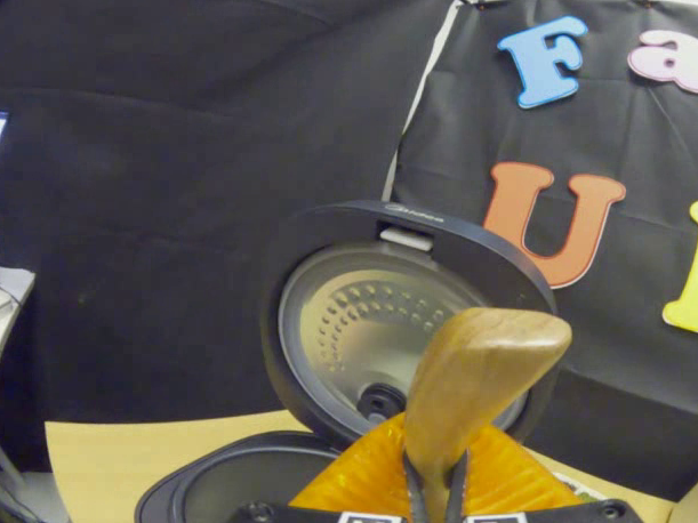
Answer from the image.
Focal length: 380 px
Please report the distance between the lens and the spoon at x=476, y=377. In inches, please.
3.3 inches.
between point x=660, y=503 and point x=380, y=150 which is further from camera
My answer is point x=380, y=150.
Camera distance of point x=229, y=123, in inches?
I'd say 37.6 inches.
